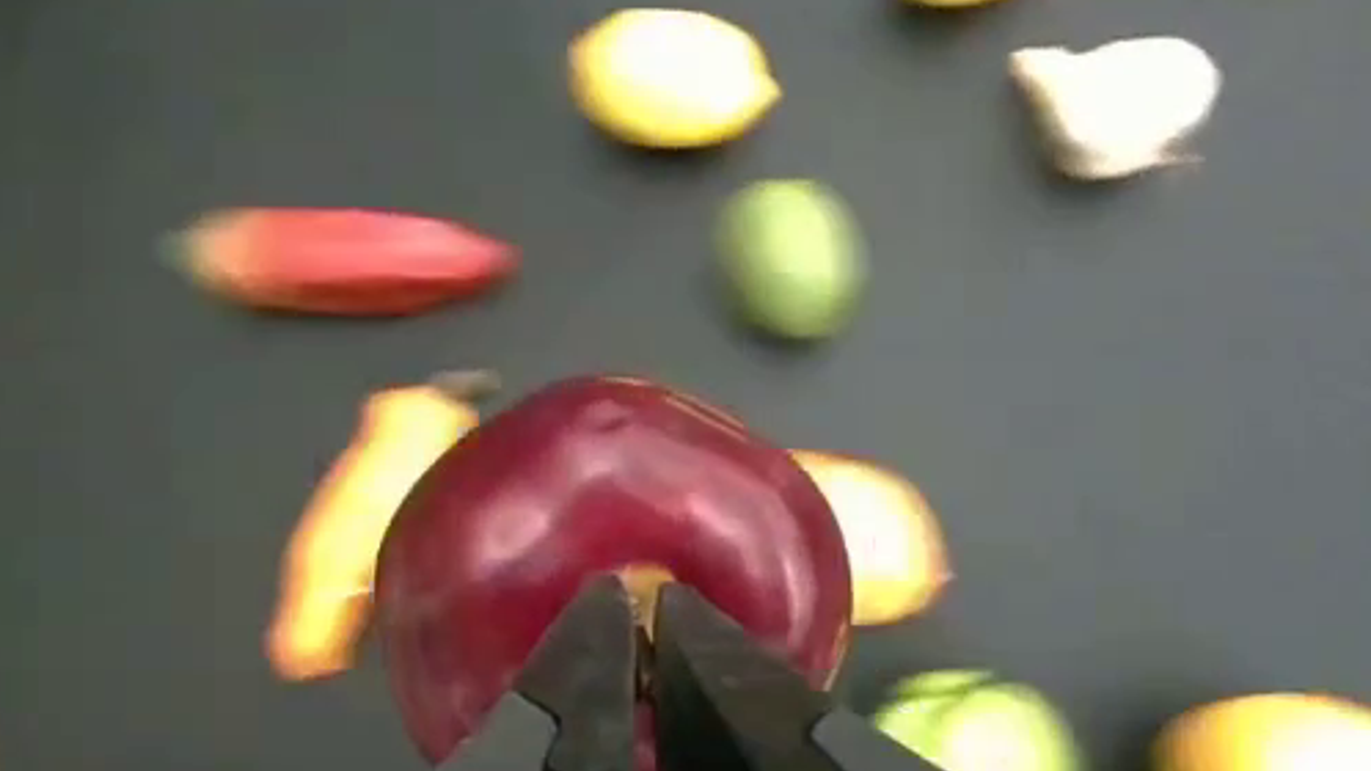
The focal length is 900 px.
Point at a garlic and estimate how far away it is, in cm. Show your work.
Pixel: (1121, 97)
Edges: (1112, 43), (1124, 175)
Apparent span = sqrt((1124 - 1112)**2 + (175 - 43)**2) = 133 px
Real span ~ 5.0 cm
Depth = focal length * real span / apparent span = 900 * 5.0 / 133 = 33.8 cm
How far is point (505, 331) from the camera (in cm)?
38.7
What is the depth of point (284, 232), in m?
0.374
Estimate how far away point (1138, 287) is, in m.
0.346
